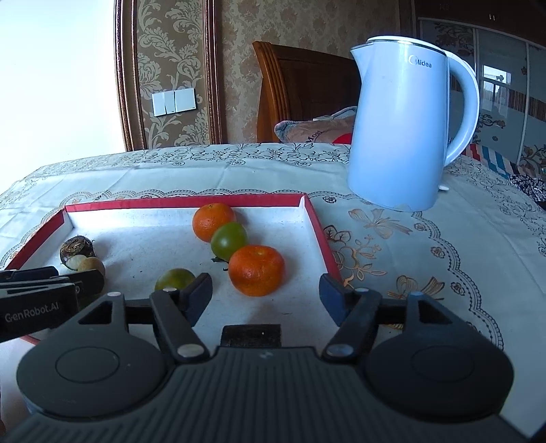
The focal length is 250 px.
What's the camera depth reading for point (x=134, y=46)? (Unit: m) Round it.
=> Approximately 0.66 m
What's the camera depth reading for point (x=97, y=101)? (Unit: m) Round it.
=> Approximately 0.70 m
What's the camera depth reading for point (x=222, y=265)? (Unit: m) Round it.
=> Approximately 0.22 m
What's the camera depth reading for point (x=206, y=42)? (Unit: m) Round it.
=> Approximately 0.84 m
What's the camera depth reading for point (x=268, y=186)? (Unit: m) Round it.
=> Approximately 0.37 m
